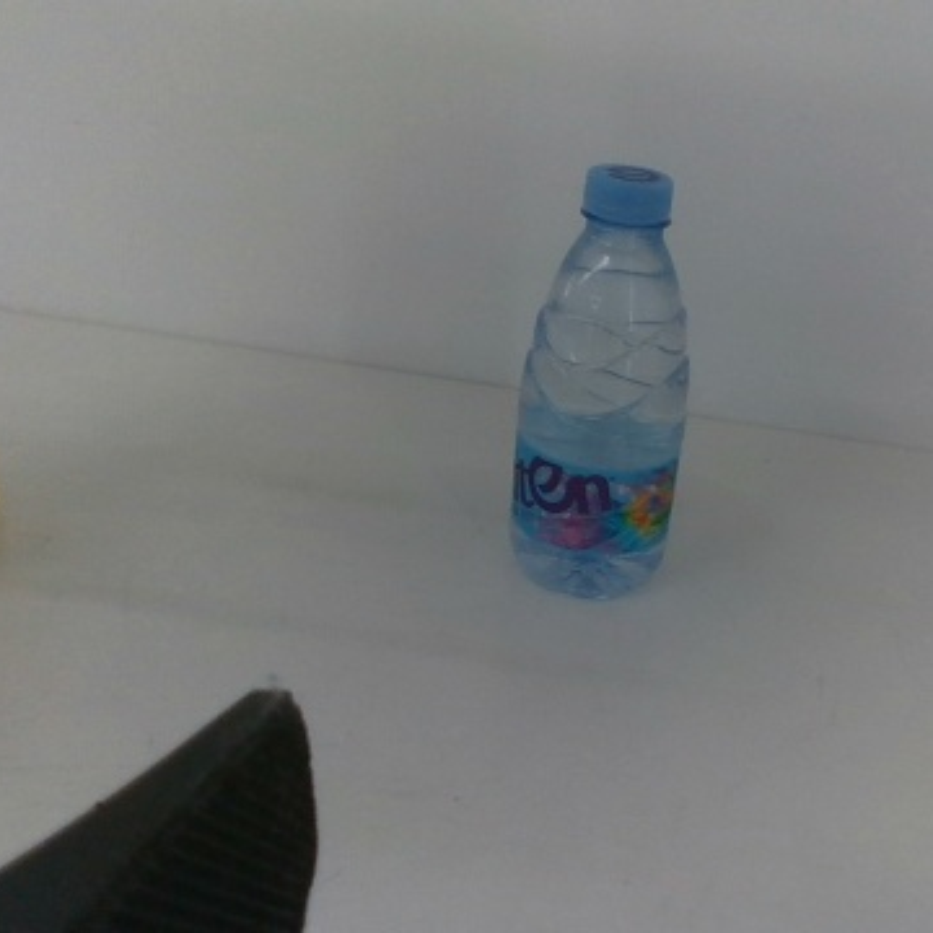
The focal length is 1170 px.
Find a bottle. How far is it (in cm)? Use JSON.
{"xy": [605, 371], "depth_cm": 42.3}
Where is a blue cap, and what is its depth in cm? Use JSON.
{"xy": [628, 193], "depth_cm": 39.9}
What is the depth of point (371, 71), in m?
0.59
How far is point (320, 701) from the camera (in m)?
0.40
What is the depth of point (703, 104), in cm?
58.0
